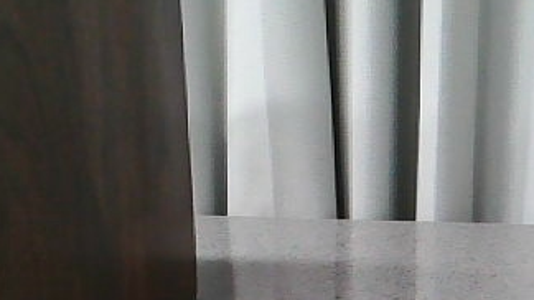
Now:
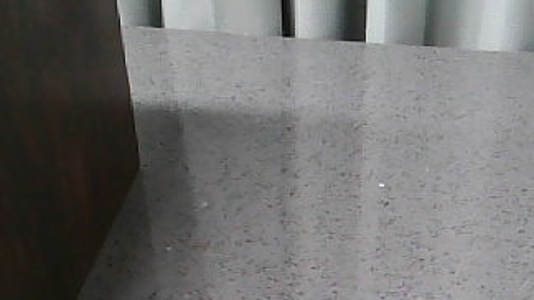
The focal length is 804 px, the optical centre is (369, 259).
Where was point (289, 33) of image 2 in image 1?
[343, 217]
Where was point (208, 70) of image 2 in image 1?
[267, 238]
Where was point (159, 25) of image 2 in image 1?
[223, 214]
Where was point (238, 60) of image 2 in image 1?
[295, 232]
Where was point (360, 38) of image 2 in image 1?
[410, 219]
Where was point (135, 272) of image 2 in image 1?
out of view
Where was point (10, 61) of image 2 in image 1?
[91, 106]
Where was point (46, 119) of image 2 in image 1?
[116, 180]
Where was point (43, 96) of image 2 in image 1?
[116, 157]
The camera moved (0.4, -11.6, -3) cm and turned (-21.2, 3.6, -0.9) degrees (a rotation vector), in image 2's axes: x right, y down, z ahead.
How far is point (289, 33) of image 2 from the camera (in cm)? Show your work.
Match in image 1: (343, 217)
Lens distortion: small
With the camera's turn undone = (343, 217) rotated by (21.2, -3.6, 0.9) degrees = (290, -104)
Shift in y = -104 - 33 = -137 px
Pixels from centre = -104 - 259 = -363 px
Depth = (focal length * move down - pixels from centre * move ahead) / shift = (804 * (-11.6) - (-363) * (-3)) / (-137) = (-9326.4 - 1089) / (-137) = -10415.4 / (-137) = 76.0 cm
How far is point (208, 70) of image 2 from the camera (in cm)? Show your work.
Match in image 1: (267, 238)
Lens distortion: small
With the camera's turn undone = (267, 238) rotated by (21.2, -3.6, 0.9) degrees = (207, -82)
Shift in y = -82 - 70 = -152 px
Pixels from centre = -82 - 259 = -341 px
Depth = (focal length * move down - pixels from centre * move ahead) / shift = (804 * (-11.6) - (-341) * (-3)) / (-152) = (-9326.4 - 1023) / (-152) = -10349.4 / (-152) = 68.1 cm
